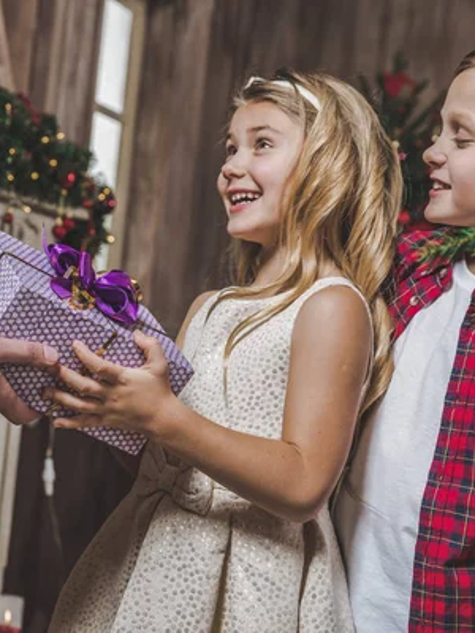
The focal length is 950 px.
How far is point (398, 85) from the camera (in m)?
3.717
